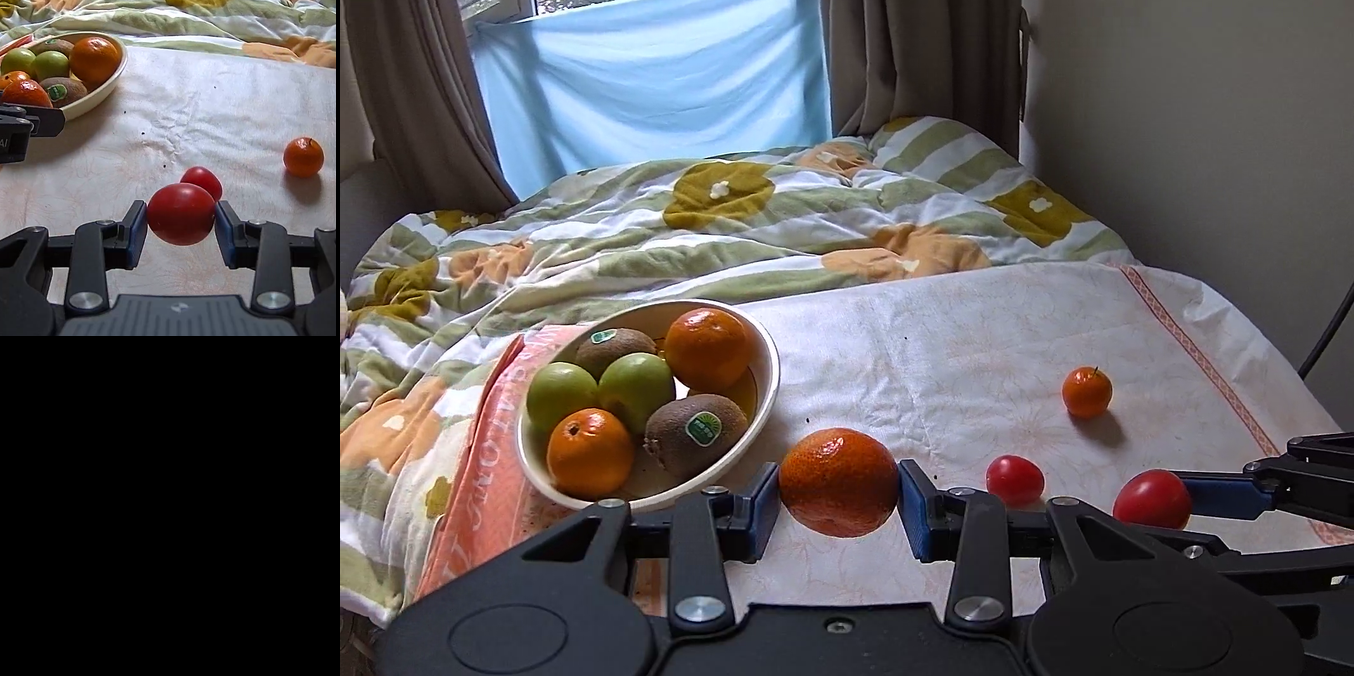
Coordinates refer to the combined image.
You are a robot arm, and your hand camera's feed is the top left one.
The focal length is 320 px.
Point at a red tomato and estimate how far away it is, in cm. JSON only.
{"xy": [181, 214], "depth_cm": 12.9}
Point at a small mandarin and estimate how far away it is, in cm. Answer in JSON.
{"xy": [303, 157], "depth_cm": 26.4}
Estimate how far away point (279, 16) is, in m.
0.83
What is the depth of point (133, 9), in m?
1.03
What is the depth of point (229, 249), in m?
0.10
